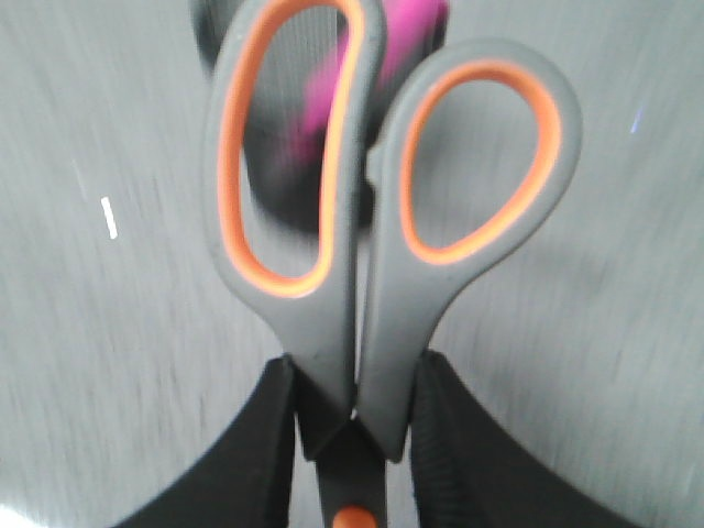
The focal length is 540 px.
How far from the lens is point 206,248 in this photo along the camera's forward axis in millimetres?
256

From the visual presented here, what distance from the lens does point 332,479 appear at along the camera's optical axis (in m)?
0.117

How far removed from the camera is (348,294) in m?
0.110

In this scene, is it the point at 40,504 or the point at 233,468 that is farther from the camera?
the point at 40,504

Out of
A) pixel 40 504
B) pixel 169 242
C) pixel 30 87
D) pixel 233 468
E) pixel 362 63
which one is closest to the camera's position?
pixel 233 468

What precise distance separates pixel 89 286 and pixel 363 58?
0.197m

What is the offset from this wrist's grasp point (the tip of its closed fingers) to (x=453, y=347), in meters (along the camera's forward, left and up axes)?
(0.121, -0.042, -0.010)

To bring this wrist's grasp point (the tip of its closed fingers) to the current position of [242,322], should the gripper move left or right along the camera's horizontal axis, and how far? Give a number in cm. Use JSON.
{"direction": "left", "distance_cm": 5.2}

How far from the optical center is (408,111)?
0.100 metres

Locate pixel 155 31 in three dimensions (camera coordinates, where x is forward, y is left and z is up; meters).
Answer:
(0.311, 0.115, 0.127)

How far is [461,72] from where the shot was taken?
0.102 m

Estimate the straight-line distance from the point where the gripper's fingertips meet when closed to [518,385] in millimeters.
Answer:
136

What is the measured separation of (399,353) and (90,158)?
0.232 m

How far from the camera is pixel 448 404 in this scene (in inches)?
3.55

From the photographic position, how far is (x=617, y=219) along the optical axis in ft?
0.880

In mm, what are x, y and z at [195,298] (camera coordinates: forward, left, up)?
(246, 73, -21)

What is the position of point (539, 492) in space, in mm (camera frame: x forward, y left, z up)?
(66, -22, -29)

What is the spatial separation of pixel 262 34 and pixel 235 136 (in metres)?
0.020

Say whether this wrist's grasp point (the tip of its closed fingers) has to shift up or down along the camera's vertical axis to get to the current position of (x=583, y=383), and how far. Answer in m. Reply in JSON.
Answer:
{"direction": "down", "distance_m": 0.024}

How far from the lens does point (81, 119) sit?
0.286 m

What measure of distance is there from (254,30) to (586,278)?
0.672 ft

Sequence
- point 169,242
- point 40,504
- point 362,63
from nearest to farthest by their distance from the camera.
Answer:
point 362,63
point 40,504
point 169,242

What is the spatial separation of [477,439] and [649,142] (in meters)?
0.264

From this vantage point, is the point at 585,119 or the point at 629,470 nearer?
the point at 629,470

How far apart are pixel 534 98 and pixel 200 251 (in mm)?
187

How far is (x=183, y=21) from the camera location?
314 millimetres

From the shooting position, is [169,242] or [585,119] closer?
[169,242]
